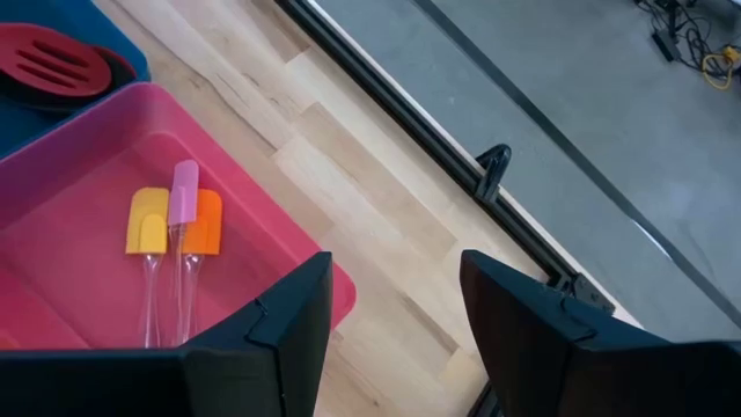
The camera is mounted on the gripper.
Measured from the fingertips, the pink tray at (73, 177) is 34.5 centimetres away.
